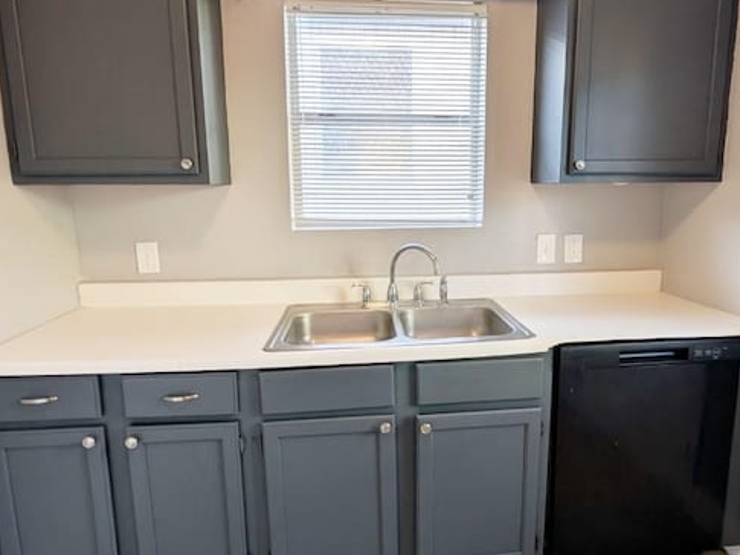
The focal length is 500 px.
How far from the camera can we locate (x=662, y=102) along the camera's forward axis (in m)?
1.72

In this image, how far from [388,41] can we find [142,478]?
1.78 m

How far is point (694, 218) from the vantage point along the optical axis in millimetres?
1941

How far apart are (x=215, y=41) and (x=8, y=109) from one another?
2.30 ft

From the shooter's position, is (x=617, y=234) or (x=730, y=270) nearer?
(x=730, y=270)

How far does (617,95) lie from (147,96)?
1616 millimetres

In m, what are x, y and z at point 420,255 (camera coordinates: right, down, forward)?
(0.22, -0.10, 2.16)

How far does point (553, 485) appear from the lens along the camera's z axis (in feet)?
5.53

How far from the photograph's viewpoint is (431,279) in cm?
215

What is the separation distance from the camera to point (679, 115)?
173 cm

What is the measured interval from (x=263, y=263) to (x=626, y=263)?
1.60 meters

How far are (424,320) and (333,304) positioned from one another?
0.39m

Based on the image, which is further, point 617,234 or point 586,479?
point 617,234

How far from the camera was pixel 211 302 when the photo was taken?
7.00ft

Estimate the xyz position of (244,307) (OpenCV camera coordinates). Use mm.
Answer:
(-503, 119, 2107)

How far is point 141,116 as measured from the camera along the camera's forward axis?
172 cm

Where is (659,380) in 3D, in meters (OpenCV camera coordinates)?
(0.98, 0.35, 1.62)

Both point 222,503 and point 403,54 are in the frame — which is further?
point 403,54

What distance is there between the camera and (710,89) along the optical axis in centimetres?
170

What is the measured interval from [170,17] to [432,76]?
0.97 m

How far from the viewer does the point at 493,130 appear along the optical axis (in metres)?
2.06
